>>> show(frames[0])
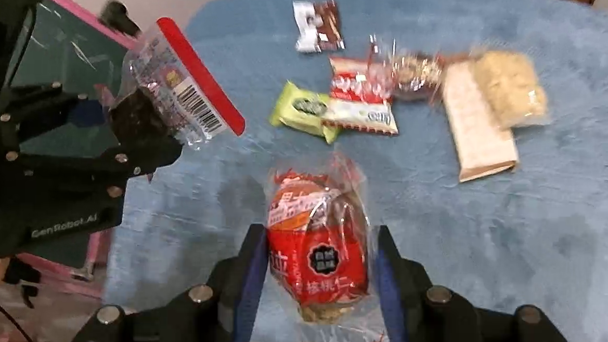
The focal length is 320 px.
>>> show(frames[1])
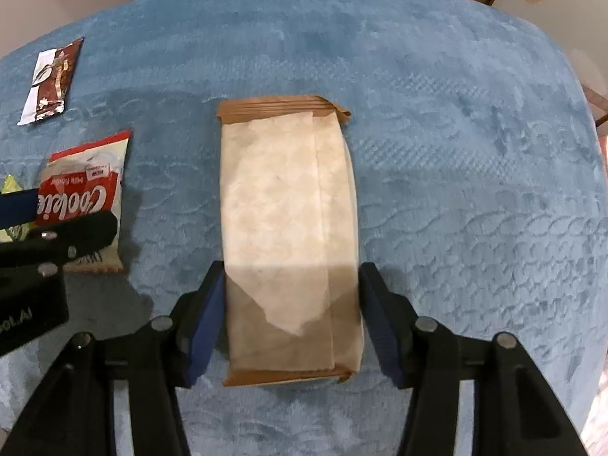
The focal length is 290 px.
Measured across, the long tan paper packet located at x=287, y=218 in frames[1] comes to 5.3 cm.
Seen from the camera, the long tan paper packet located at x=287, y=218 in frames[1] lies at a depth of 11.1 cm.
